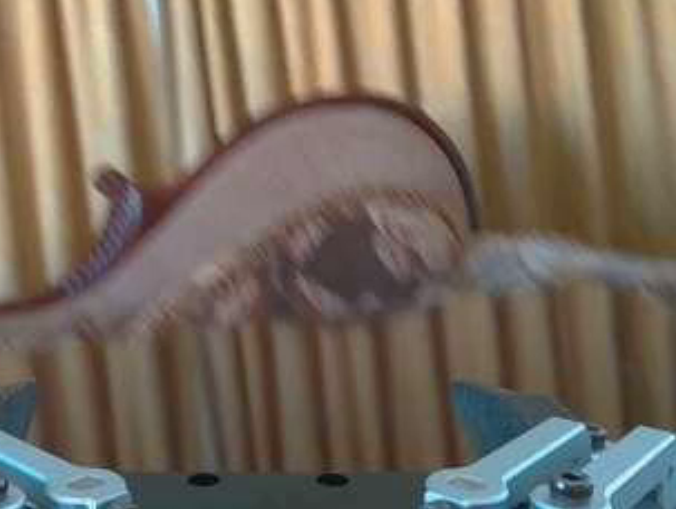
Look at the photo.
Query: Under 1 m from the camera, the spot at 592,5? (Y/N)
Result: N
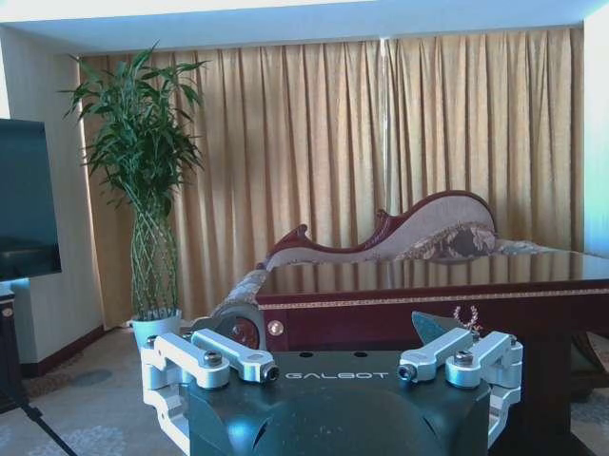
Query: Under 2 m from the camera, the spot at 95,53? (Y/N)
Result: N
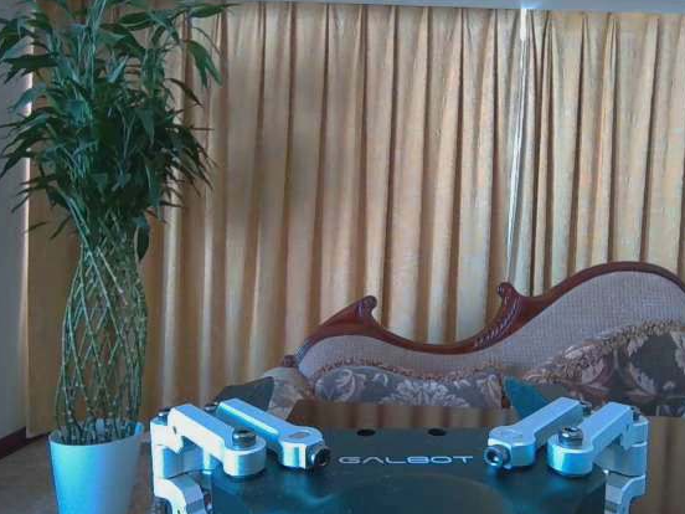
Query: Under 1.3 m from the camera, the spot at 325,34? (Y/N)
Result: N
